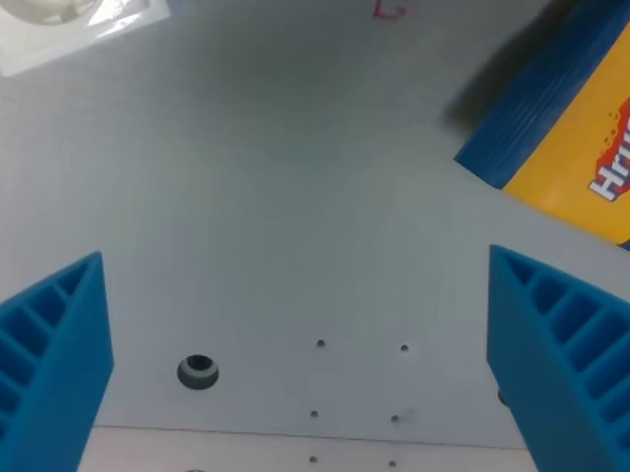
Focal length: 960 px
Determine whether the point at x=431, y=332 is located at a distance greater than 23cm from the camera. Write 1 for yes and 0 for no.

1

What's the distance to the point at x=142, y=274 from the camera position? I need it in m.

0.457

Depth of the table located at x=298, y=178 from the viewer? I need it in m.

0.433

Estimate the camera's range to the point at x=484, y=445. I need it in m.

0.513

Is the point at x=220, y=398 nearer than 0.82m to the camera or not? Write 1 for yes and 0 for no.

1

